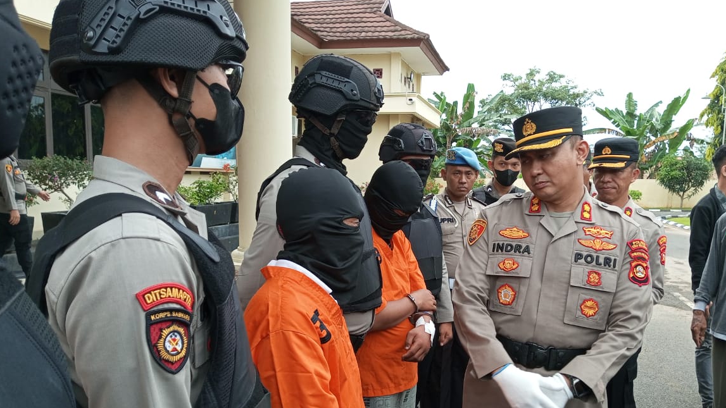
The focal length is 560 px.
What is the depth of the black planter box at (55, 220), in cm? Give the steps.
Opposite edges: (40, 213), (67, 213)
Actual size ≈ 34.6 cm
Size in the image = 67 − 40 = 27 px
Depth = focal length × actual size / size in the image = 560 × 34.6 / 27 = 717.6 cm
